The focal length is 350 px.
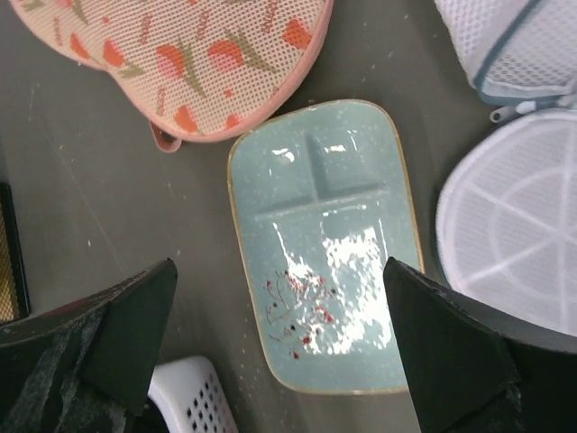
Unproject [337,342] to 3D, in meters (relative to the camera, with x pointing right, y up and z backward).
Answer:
(0.040, -0.100, -0.287)

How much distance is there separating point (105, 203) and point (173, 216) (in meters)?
0.09

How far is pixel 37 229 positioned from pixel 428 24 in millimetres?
442

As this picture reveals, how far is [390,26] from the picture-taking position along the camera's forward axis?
0.26 metres

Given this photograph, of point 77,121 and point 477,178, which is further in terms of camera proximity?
point 77,121

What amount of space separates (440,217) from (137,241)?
281mm

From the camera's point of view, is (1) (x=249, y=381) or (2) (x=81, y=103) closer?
(1) (x=249, y=381)

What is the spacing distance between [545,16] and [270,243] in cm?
22.2

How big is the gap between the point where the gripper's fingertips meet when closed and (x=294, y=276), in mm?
148

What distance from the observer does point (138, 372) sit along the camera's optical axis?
0.370 feet

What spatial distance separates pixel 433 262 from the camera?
0.867ft

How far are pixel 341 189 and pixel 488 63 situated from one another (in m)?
0.12

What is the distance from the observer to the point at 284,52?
0.783 feet

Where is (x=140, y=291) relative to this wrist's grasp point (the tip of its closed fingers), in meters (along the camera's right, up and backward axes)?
(-0.044, -0.003, 0.037)

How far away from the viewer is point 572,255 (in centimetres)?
23.1

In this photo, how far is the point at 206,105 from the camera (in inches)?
10.24

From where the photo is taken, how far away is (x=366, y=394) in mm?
294

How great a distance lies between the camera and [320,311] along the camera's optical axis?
0.955 ft

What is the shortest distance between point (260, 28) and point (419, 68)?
0.12m

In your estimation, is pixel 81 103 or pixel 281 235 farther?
pixel 81 103

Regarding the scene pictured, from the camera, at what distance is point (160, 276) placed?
5.07 inches

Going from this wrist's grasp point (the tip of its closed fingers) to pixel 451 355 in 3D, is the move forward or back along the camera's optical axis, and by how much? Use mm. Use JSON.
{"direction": "back", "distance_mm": 58}

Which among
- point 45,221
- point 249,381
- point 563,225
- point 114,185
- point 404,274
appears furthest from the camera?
point 45,221

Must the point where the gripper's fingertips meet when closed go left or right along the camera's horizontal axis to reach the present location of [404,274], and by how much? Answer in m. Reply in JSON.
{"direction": "right", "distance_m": 0.047}

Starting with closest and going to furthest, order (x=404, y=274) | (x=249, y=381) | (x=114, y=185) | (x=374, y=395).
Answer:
(x=404, y=274), (x=374, y=395), (x=249, y=381), (x=114, y=185)

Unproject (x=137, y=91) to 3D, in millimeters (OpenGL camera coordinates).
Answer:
(-120, 102, -279)

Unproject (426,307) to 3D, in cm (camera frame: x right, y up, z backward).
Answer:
(4.3, -2.7, -10.8)
